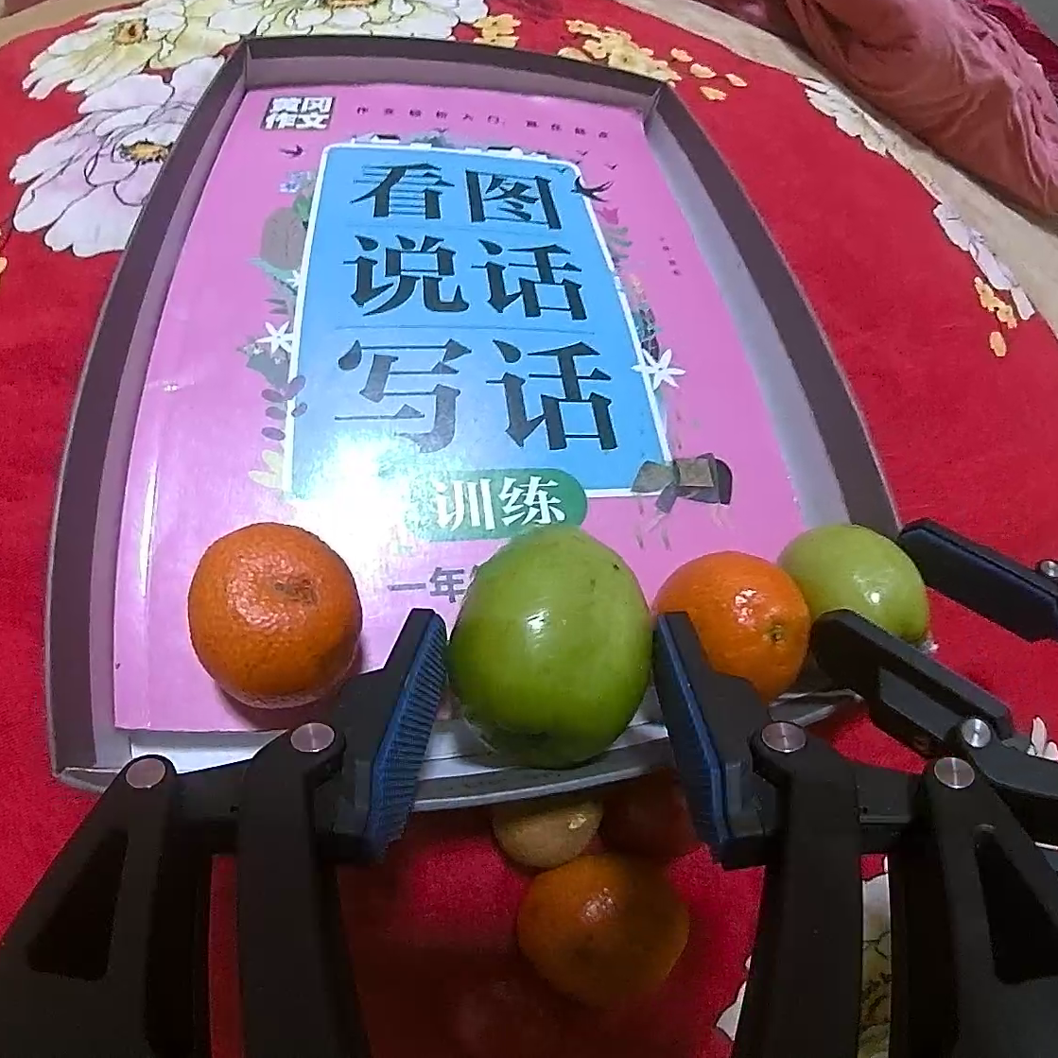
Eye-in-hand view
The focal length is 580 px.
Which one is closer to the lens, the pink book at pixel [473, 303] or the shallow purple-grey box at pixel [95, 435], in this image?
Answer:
The shallow purple-grey box.
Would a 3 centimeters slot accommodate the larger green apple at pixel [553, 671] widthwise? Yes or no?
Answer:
No.
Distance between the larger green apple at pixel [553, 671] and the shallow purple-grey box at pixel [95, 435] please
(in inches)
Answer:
5 inches.
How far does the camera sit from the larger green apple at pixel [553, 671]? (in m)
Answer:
0.10 meters.
